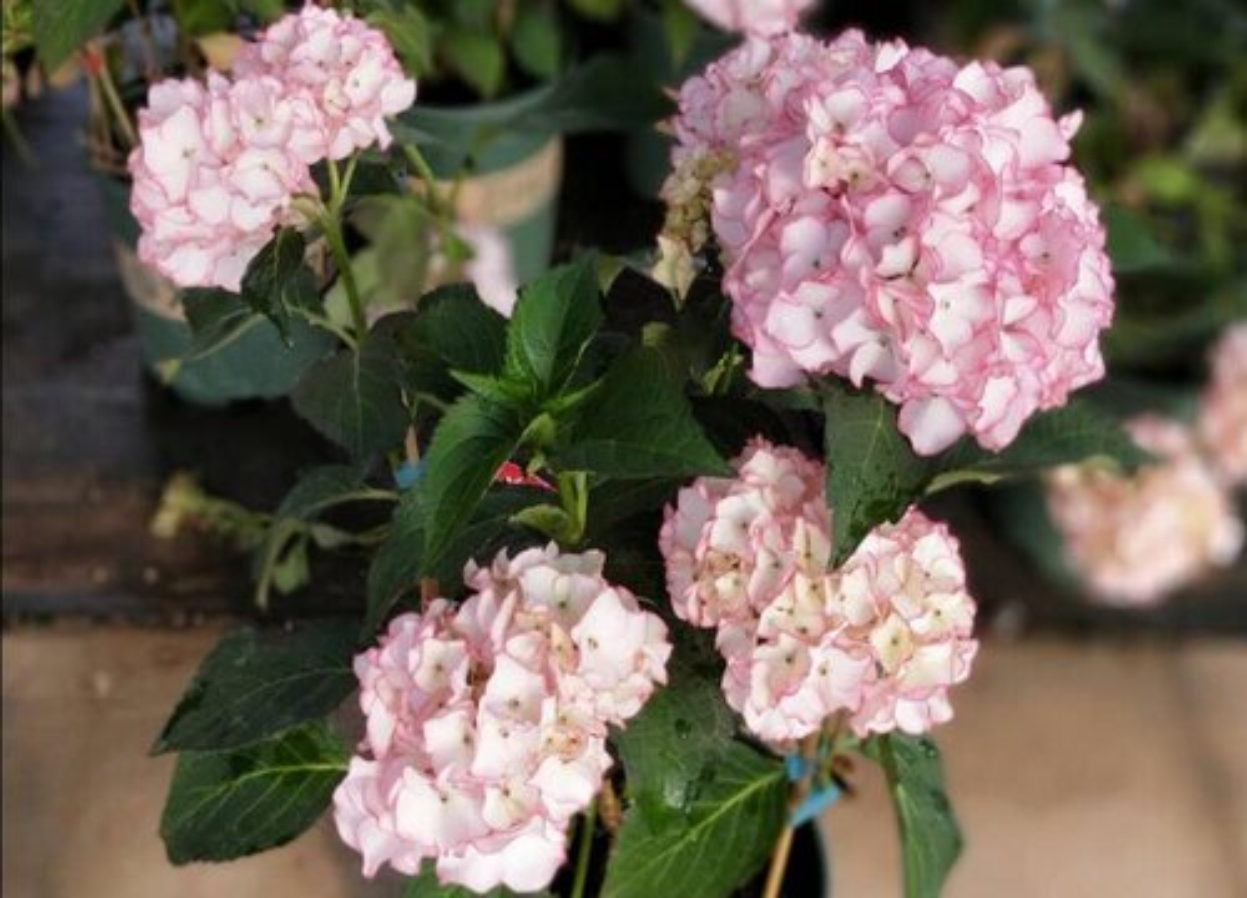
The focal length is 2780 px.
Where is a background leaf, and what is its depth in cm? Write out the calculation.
Pixel: (263, 687)
Edge pixels: (155, 744), (355, 642)
Span in pixels = √((355 - 155)² + (744 - 642)²) = 225 px
Real span ≈ 9.4 cm
Distance = focal length · real span / span in pixels = 2780 · 9.4 / 225 = 116.1 cm
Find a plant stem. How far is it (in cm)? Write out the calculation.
Pixel: (340, 240)
Edge pixels: (330, 160), (360, 337)
Span in pixels = √((360 - 330)² + (337 - 160)²) = 180 px
Real span ≈ 7.5 cm
Distance = focal length · real span / span in pixels = 2780 · 7.5 / 180 = 115.8 cm
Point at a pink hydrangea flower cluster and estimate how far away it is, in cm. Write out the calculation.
Pixel: (894, 230)
Edge pixels: (684, 86), (1103, 370)
Span in pixels = √((1103 - 684)² + (370 - 86)²) = 506 px
Real span ≈ 18.8 cm
Distance = focal length · real span / span in pixels = 2780 · 18.8 / 506 = 103.3 cm
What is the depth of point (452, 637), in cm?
106.3
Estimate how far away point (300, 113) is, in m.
1.11
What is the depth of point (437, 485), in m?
1.07
